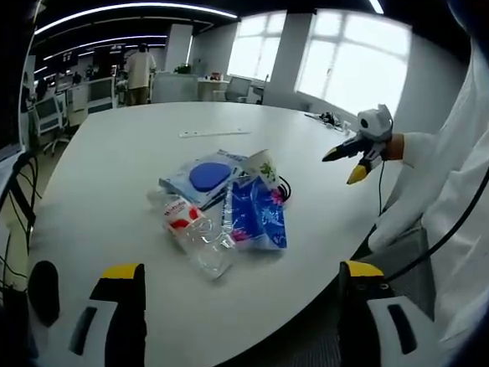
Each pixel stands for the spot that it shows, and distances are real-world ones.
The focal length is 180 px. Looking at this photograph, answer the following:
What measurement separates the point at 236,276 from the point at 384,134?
39.7 centimetres

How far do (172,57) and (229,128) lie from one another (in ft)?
18.050

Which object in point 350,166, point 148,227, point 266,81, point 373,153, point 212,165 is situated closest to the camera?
point 148,227

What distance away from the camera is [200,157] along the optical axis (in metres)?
0.465

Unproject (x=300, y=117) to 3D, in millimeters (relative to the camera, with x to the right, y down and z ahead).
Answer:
(452, -535, 1318)

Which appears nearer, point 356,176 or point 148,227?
point 148,227

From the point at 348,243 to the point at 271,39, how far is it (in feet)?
13.159

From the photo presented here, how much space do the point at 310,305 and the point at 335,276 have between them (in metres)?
0.074

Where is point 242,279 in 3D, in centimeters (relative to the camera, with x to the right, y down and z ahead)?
(-0.3, 13.4, 22.1)

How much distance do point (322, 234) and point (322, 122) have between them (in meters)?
1.385

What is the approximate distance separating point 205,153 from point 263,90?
111.91 inches

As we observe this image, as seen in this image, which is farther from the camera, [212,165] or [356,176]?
[212,165]

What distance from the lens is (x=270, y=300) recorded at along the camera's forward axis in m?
0.200

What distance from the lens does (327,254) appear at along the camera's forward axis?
0.280m

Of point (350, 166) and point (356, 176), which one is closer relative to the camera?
point (356, 176)

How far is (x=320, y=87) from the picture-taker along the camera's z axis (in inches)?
91.81

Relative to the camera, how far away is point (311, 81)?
2421 mm

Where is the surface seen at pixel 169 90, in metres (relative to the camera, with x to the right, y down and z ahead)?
(-0.720, -0.908, 1.428)

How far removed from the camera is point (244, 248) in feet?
0.832

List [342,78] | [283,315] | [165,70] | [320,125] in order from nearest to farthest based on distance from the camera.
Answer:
[283,315] → [320,125] → [342,78] → [165,70]

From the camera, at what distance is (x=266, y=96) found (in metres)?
3.273

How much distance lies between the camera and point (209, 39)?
433.8cm

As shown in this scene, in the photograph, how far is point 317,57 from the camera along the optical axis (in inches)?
85.18
